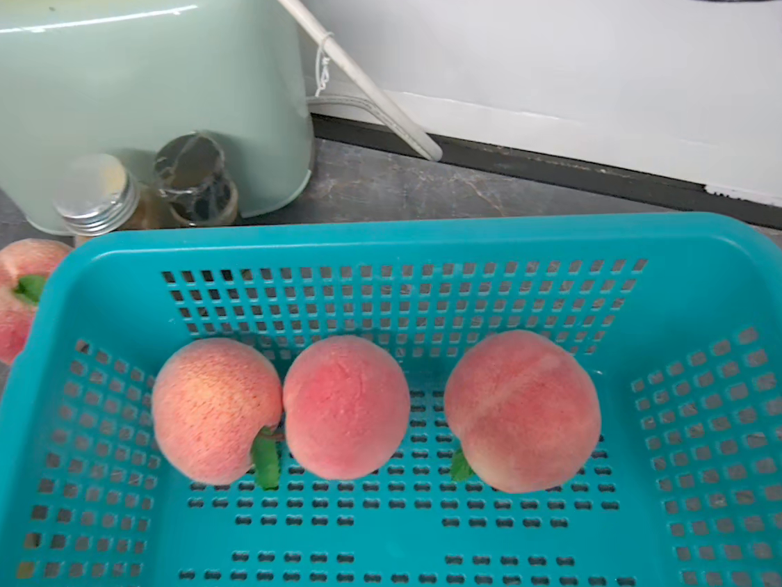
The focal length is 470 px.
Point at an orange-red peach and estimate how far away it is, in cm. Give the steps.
Pixel: (346, 387)
Edges: (286, 410), (409, 405)
Span in the image = √((409 - 286)² + (410 - 405)²) = 123 px
Physical span ≈ 6.5 cm
Distance from the camera = focal length · physical span / span in the image = 470 · 6.5 / 123 = 24.8 cm
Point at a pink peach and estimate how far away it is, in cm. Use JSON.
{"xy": [3, 286], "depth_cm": 28.1}
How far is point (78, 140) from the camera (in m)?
0.28
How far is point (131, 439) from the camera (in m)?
0.26
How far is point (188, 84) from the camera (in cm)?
25.7
